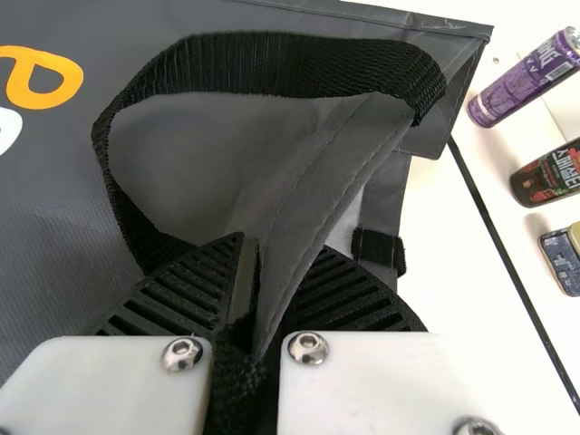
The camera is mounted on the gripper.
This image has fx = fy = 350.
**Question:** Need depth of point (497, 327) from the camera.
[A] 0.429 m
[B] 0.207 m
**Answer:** [A]

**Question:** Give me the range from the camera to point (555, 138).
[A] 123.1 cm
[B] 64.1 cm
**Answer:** [B]

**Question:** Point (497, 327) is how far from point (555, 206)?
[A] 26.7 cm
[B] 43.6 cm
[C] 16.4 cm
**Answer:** [A]

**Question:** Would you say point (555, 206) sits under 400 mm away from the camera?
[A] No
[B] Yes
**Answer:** [A]

